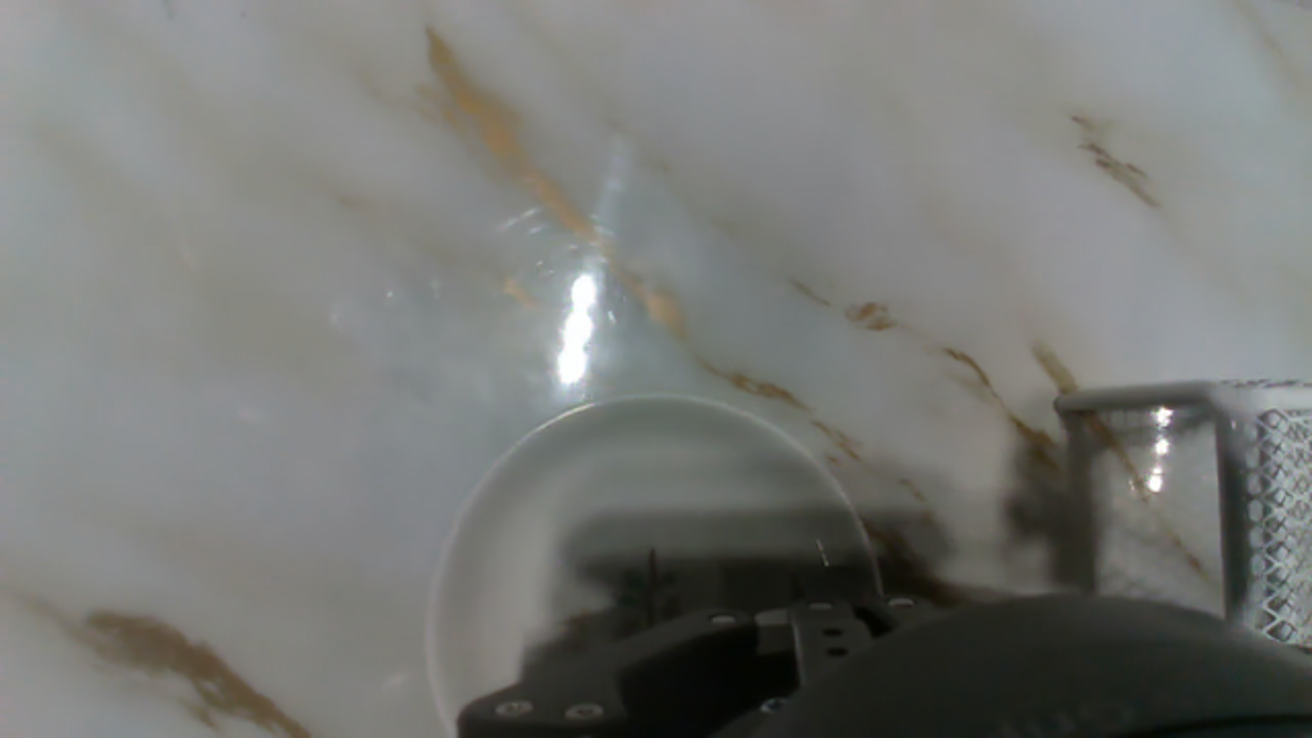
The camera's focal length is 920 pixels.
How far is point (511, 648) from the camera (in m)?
0.211
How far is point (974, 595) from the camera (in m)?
0.233
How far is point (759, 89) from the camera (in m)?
0.234
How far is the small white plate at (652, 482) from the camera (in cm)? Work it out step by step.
Real size ≈ 9.6 cm
Edges: (432, 598), (808, 457)
Size in the image = √((808 - 432)² + (598 - 457)²) = 402 px
Depth = focal length × real size / size in the image = 920 × 9.6 / 402 = 22.0 cm
